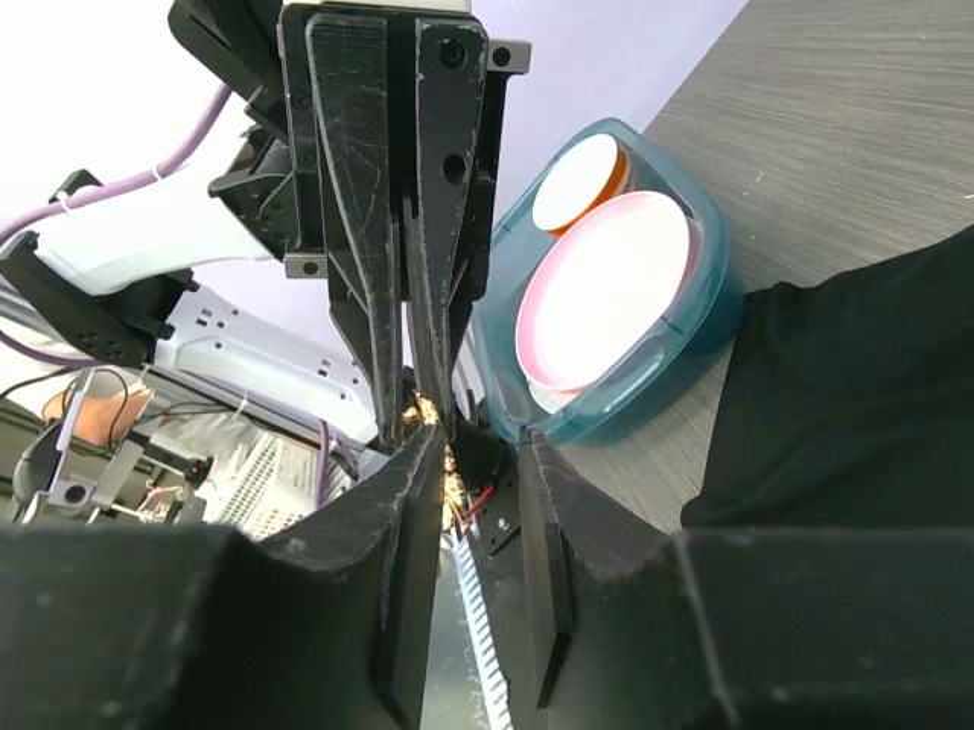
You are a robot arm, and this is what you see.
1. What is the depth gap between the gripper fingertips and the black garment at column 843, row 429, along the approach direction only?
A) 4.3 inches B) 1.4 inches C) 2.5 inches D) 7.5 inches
A) 4.3 inches
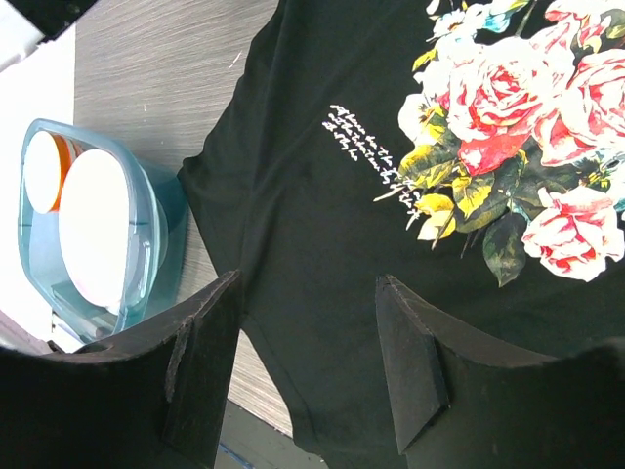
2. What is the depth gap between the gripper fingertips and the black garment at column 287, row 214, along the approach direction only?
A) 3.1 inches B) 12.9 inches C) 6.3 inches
C) 6.3 inches
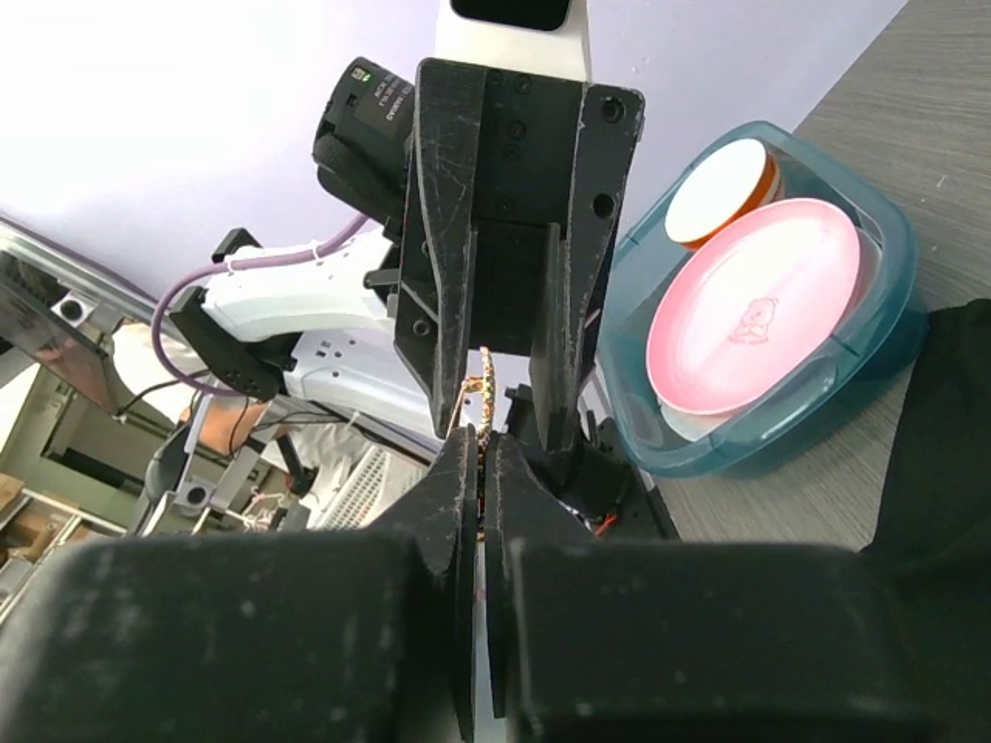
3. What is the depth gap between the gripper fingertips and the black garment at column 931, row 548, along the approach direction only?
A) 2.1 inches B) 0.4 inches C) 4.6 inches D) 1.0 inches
A) 2.1 inches
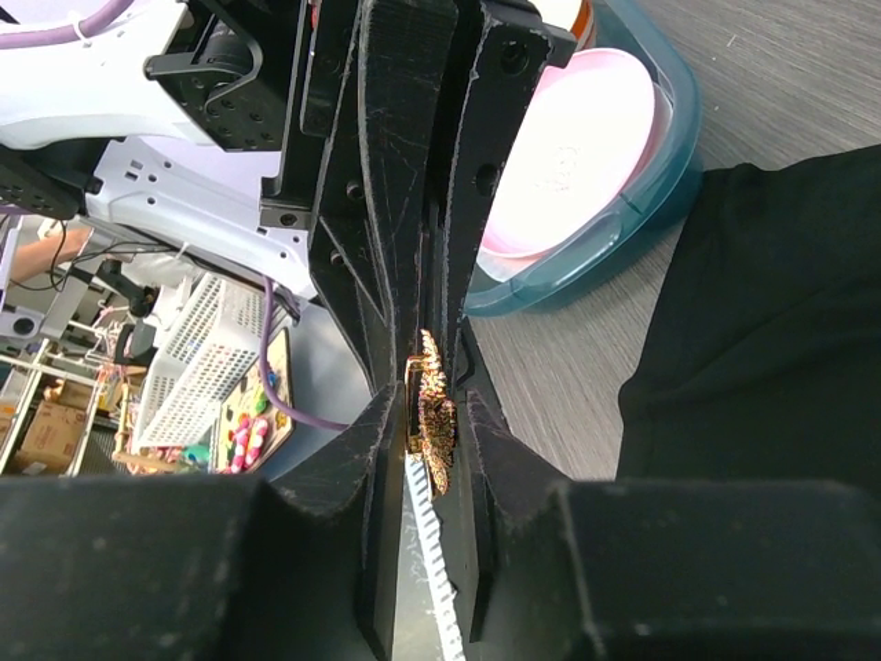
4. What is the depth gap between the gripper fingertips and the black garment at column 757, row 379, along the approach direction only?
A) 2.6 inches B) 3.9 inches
B) 3.9 inches
